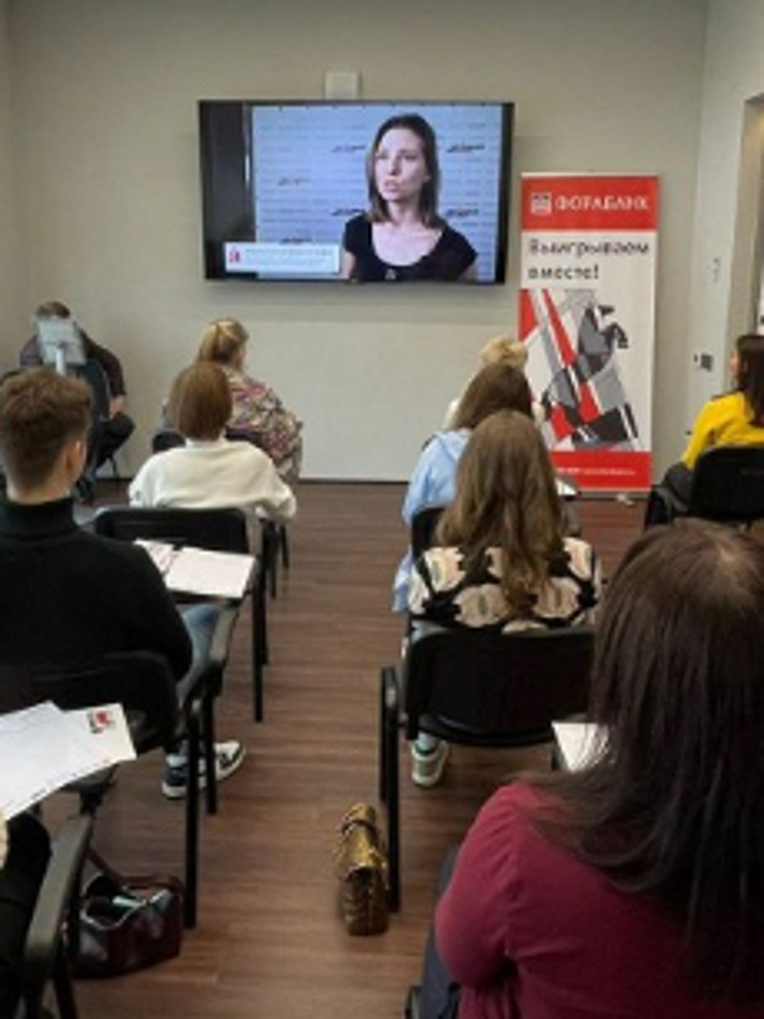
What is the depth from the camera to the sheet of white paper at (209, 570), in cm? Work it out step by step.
Edge pixels: (166, 571), (253, 583)
Real size parallel to the image plane ≈ 23.1 cm
Size in pixels = √((253 − 166)² + (583 − 571)²) = 88 px
Focal length ≈ 960 px
Depth = focal length × real size / size in pixels = 960 × 23.1 / 88 = 252.0 cm
